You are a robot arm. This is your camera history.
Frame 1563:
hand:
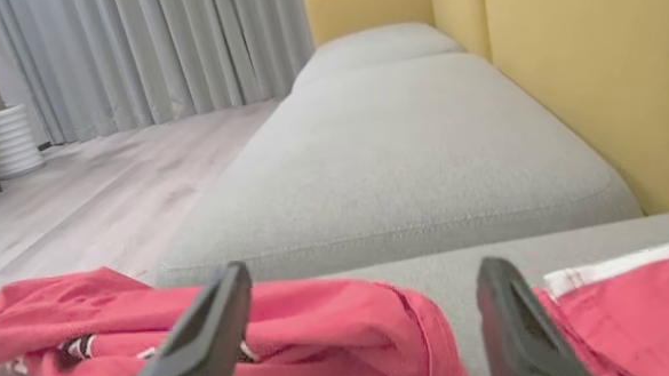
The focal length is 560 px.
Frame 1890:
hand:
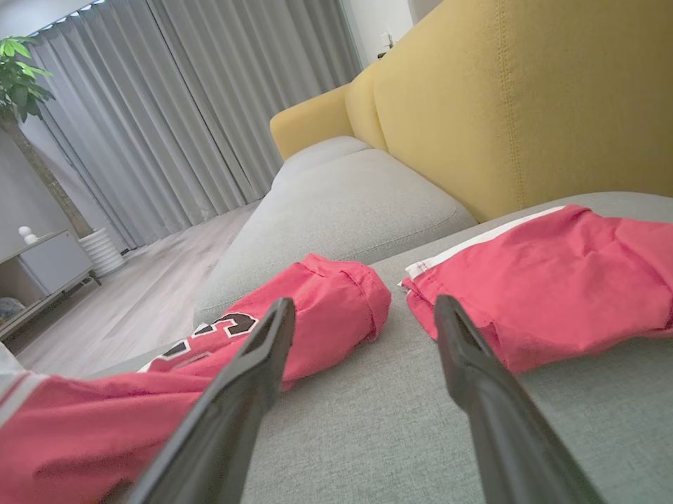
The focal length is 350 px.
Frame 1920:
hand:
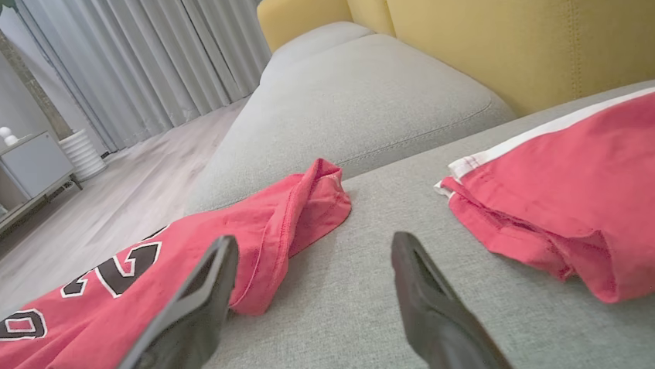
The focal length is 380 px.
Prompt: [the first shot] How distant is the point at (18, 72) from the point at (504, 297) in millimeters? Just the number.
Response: 4279

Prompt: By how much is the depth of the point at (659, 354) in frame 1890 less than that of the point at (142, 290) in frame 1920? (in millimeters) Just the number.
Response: 61

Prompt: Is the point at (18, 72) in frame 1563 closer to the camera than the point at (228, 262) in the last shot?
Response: Nope

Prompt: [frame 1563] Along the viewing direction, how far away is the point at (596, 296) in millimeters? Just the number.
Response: 280

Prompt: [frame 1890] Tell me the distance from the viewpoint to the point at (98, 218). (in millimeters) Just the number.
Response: 3572

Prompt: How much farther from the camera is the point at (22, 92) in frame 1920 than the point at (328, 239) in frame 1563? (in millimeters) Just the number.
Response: 2349

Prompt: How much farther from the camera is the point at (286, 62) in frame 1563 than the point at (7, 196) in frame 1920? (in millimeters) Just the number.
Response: 1399

